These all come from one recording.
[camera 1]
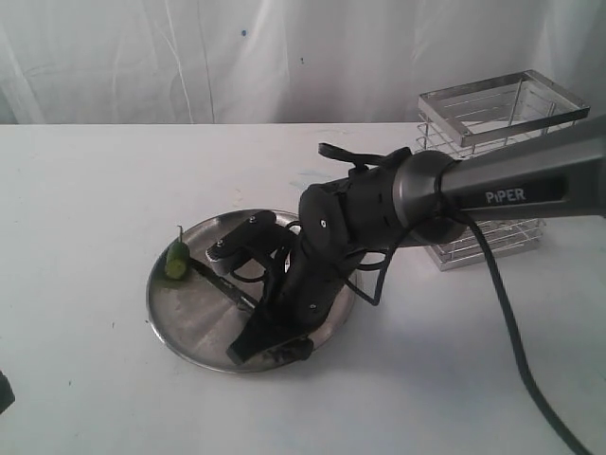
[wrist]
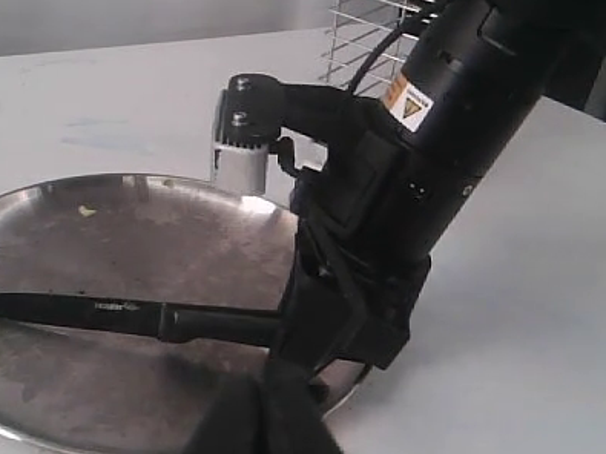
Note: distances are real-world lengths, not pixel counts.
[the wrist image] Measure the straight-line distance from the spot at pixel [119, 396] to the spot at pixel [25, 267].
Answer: roughly 123 millimetres
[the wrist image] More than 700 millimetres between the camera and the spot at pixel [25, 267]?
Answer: no
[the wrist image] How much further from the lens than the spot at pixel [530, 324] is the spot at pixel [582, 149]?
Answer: roughly 311 millimetres
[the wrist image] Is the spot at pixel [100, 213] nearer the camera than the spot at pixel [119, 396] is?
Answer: no
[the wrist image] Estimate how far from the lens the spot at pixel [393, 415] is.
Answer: roughly 399 millimetres
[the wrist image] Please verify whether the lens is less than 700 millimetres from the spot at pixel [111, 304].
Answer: yes
